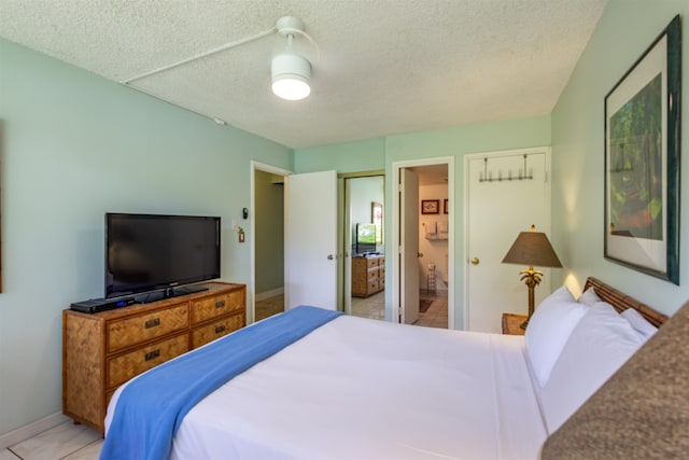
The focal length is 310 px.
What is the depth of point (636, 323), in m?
1.068
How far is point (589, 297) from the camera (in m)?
1.564
